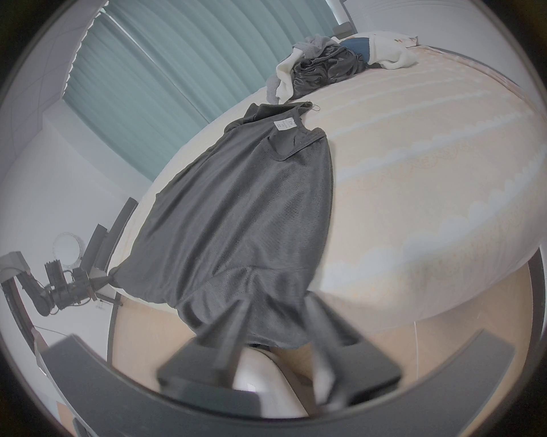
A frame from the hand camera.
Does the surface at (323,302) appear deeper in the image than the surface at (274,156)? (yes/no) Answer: No.
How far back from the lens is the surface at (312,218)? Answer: Roughly 4.4 inches from the viewpoint.
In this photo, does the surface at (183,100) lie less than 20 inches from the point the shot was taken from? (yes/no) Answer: No.
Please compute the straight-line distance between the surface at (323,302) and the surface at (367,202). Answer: Close to 3.0 inches.
